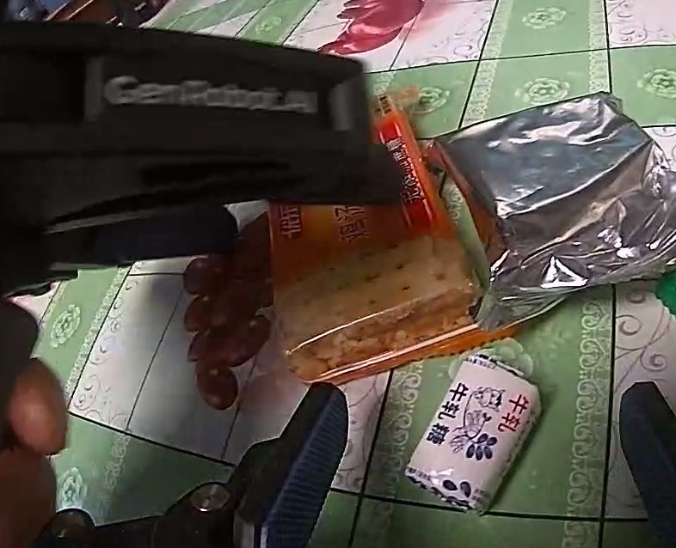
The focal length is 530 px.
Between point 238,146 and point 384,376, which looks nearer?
point 238,146

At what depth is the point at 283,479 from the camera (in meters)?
0.09

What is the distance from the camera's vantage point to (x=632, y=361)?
0.382ft

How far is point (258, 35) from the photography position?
0.35 meters

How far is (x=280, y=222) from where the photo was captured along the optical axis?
0.556ft

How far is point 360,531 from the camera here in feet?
0.40

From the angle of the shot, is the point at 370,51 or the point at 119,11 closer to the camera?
the point at 370,51

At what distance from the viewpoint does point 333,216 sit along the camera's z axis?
0.16 m

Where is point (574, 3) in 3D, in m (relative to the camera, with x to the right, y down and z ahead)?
(0.115, -0.143, 0.229)

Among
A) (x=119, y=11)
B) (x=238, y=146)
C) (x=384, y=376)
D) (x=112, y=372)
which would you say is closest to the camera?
(x=238, y=146)

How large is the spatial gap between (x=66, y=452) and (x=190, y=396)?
69 mm

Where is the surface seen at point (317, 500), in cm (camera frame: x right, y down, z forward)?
(-0.6, 4.5, 10.0)

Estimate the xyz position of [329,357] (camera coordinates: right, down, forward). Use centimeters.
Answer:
(-0.3, 2.2, 14.2)

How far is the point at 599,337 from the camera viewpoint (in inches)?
4.92

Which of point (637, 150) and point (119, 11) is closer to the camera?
point (637, 150)

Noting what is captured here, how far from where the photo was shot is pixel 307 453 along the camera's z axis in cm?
9.7

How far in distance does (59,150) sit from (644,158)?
13.4 centimetres

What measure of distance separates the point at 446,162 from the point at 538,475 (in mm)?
96

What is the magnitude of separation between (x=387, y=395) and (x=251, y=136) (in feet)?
0.28

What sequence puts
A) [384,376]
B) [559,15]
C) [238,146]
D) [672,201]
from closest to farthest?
[238,146]
[672,201]
[384,376]
[559,15]

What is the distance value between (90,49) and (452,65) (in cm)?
20.1

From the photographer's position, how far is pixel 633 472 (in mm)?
92
